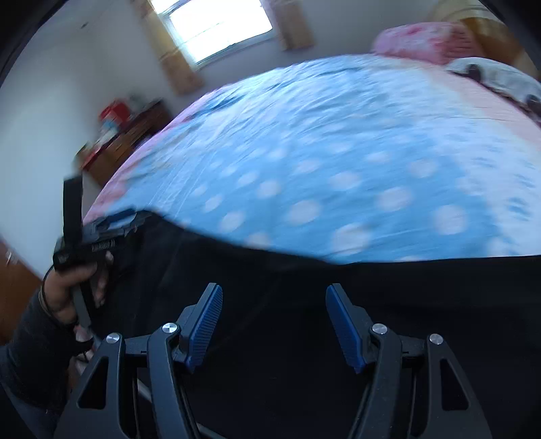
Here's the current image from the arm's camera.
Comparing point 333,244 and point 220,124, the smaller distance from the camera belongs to point 333,244.
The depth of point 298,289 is 154mm.
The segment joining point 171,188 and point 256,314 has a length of 314mm.
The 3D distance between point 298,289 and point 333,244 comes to 47mm.
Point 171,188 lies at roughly 362mm from the camera.
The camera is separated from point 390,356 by 51mm.
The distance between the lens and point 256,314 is 155mm.
